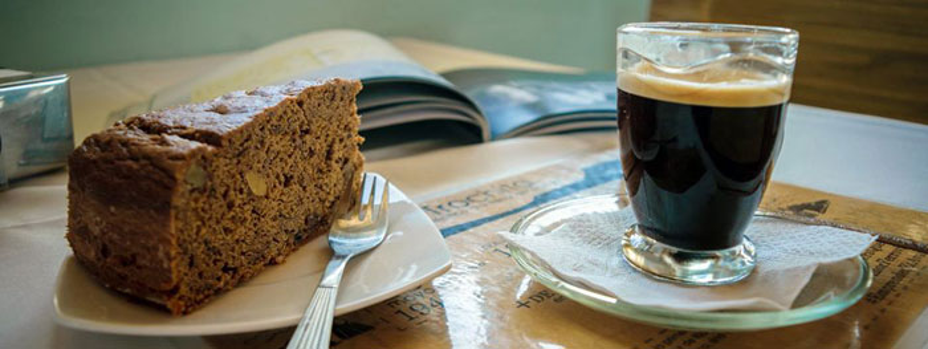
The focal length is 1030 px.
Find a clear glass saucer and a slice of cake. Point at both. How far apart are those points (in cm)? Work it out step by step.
Clear glass saucer: pixel (804, 309), depth ~ 36.3 cm
Slice of cake: pixel (214, 189), depth ~ 40.2 cm
Gap in the image plane ~ 22.2 cm
Depth gap = 40.2 - 36.3 = 3.9 cm
Straight-line distance = sqrt(gap in the image plane**2 + depth gap**2) = sqrt(22.2**2 + 3.9**2) = 22.5 cm
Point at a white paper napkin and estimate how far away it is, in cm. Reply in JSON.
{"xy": [752, 293], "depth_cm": 38.4}
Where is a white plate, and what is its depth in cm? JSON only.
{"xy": [269, 287], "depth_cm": 40.4}
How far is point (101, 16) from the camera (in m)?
0.890
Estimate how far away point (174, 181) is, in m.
0.378
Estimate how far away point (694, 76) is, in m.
0.393
